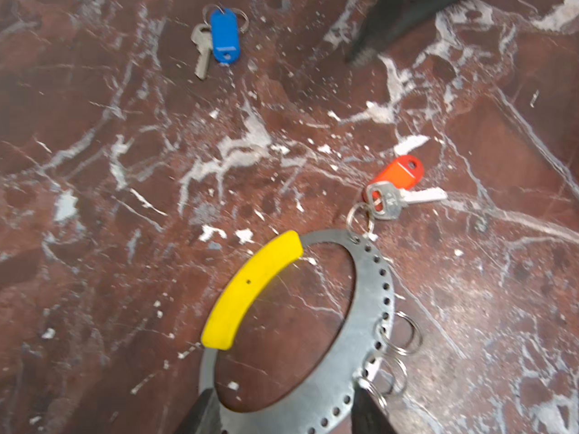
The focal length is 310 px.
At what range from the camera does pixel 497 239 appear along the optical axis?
198mm

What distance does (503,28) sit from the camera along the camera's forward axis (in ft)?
0.867

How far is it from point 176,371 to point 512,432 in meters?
0.185

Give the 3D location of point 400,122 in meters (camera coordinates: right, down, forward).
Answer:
(0.082, -0.065, 0.231)

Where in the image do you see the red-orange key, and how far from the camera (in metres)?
(397, 179), 0.211 metres

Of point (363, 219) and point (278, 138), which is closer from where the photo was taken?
point (363, 219)

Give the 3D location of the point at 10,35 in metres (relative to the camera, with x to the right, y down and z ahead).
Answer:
(-0.238, -0.144, 0.263)

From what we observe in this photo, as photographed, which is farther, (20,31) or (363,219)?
(20,31)

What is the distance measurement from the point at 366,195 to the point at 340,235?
32 millimetres

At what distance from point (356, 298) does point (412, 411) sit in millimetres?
63

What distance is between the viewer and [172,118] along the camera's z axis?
0.761 feet

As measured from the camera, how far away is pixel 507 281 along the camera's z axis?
0.616 ft

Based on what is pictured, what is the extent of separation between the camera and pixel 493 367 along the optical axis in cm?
17.0

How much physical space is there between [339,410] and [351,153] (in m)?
0.153

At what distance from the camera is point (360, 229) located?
0.201 metres

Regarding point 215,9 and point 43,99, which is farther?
point 215,9

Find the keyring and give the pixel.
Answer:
[365, 291]

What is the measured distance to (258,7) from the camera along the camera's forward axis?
0.275 meters

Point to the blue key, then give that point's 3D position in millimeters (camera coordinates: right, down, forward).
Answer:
(223,35), at (-54, -136, 253)

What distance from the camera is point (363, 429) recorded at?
7.5 cm
